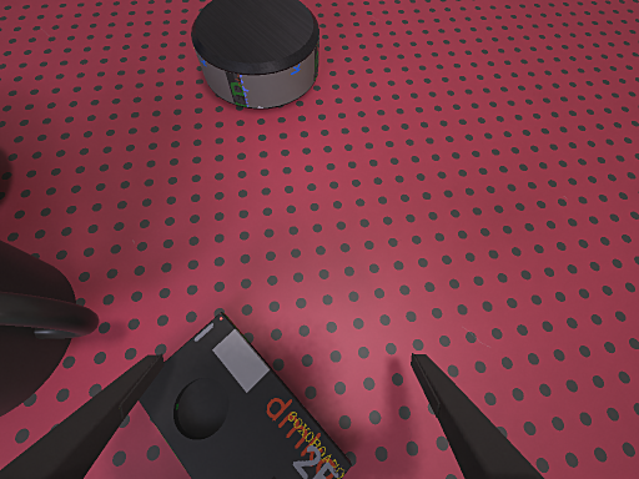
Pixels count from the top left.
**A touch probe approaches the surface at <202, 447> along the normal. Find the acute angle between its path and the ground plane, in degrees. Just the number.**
90

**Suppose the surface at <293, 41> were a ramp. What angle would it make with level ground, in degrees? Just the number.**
0

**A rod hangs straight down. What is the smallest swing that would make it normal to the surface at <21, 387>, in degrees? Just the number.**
85

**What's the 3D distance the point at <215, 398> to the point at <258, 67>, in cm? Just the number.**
18

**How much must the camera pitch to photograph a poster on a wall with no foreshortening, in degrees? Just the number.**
67

